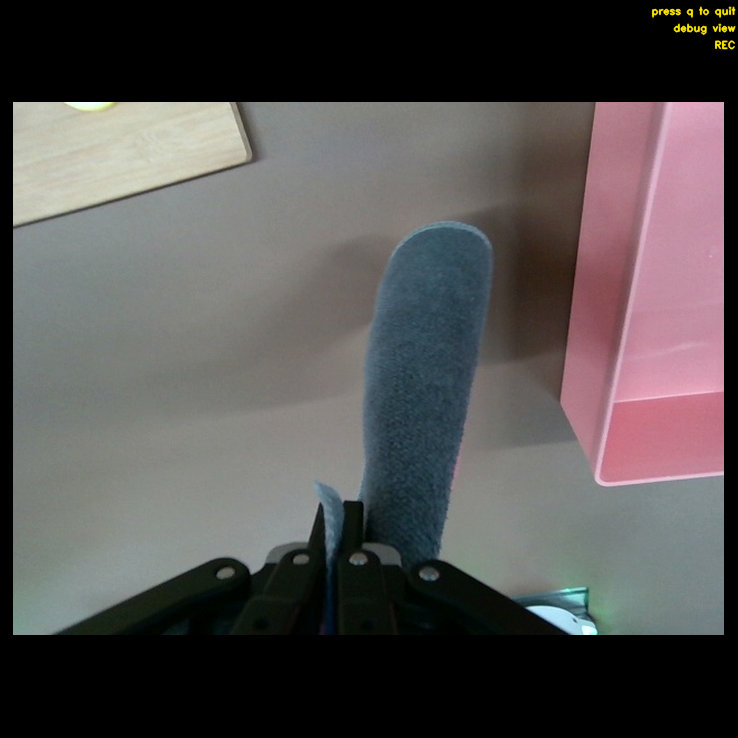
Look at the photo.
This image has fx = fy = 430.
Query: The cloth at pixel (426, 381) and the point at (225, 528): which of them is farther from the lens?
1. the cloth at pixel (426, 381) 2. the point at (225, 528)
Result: 2.
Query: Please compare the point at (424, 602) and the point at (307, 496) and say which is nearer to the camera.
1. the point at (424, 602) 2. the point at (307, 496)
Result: 1.
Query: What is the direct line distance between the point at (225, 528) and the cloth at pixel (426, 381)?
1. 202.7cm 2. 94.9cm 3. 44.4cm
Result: 3.
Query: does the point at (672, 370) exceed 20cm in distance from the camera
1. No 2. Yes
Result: 2.
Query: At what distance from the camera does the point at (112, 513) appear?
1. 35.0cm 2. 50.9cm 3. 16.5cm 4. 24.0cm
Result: 2.
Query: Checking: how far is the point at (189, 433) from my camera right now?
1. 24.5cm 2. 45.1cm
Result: 2.
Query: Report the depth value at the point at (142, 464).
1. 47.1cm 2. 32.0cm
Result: 1.
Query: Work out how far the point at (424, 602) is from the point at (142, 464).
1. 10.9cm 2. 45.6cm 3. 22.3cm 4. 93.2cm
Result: 2.
